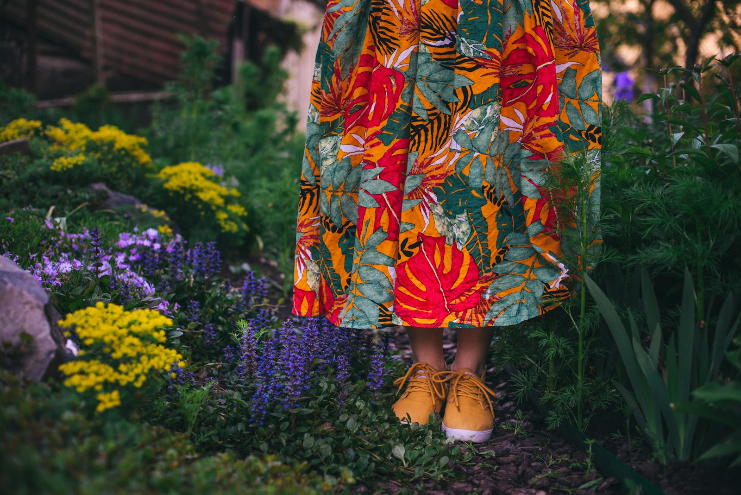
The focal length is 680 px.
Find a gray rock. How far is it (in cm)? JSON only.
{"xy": [113, 198], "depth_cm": 215.6}
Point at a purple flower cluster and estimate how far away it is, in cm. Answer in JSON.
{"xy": [307, 362], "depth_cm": 138.7}
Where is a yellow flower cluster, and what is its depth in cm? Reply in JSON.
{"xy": [116, 350], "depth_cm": 109.9}
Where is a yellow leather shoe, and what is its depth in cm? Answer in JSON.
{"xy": [467, 406], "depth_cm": 138.0}
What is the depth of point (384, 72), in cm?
132.2
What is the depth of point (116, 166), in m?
2.303
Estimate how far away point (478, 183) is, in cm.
129.1
